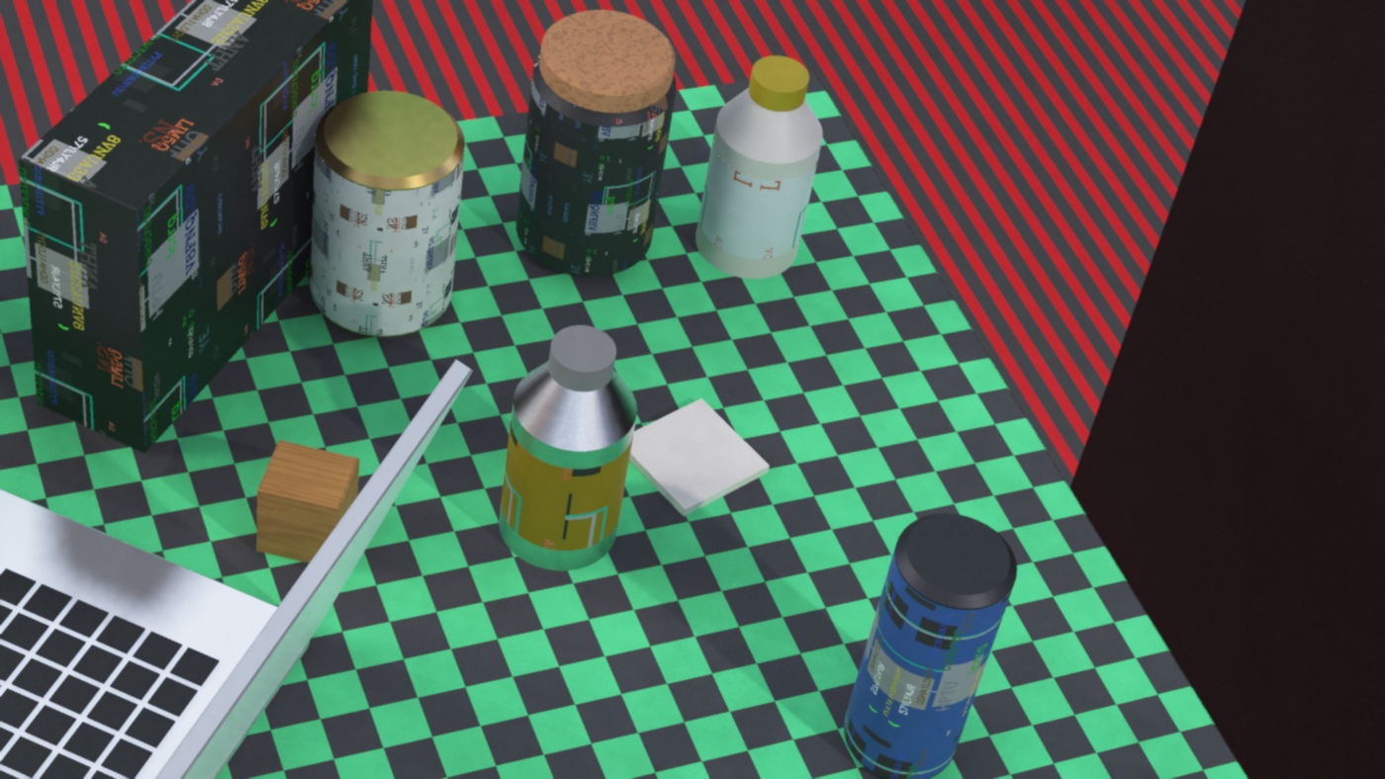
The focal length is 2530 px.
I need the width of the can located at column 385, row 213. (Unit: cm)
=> 7.3
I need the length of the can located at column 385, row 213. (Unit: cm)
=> 12.6
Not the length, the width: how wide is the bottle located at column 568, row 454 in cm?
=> 5.6
